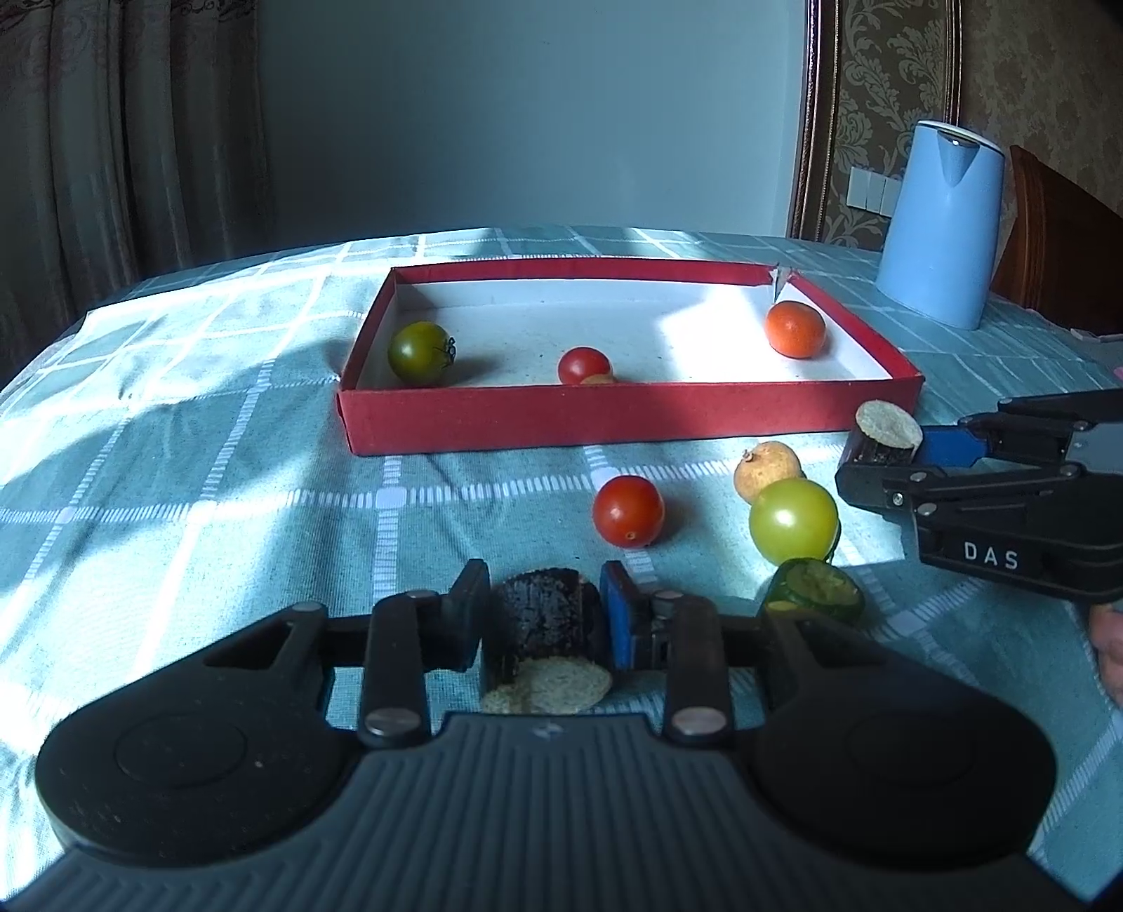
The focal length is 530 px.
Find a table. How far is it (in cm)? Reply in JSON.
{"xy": [176, 491], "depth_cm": 19.9}
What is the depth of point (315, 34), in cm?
83.5
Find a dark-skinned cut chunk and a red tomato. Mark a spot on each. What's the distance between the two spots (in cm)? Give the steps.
Dark-skinned cut chunk: at (543, 621), depth: about 12.0 cm
Red tomato: at (628, 509), depth: about 18.0 cm
Gap in the image plane: about 3.5 cm
Depth gap = 18.0 - 12.0 = 6.0 cm
Total distance = sqrt(gap in the image plane^2 + depth gap^2) = sqrt(3.5^2 + 6.0^2) = 6.9 cm
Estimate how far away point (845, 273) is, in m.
0.558
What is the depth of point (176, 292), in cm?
42.6
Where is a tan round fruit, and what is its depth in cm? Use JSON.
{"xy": [766, 472], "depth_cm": 19.5}
